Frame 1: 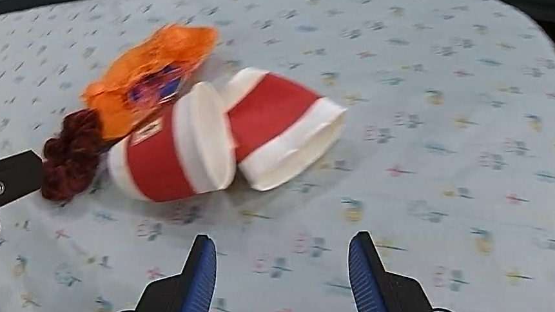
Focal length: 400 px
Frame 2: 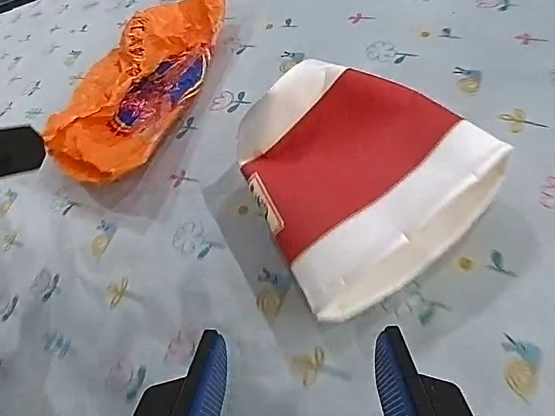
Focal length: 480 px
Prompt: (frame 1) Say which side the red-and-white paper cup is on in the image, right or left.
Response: left

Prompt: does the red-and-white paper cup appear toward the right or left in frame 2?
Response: right

